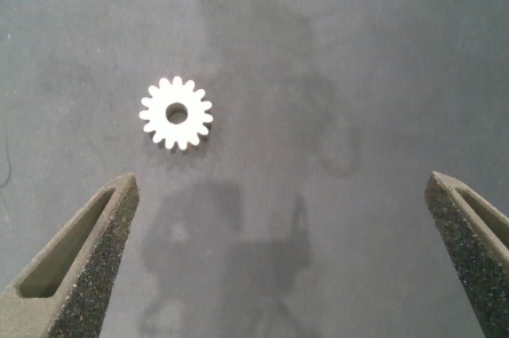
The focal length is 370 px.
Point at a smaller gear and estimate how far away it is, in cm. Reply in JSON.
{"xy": [177, 117], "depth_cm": 27.2}
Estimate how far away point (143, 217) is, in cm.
29.0
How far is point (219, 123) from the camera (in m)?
0.294
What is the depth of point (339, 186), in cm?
31.0
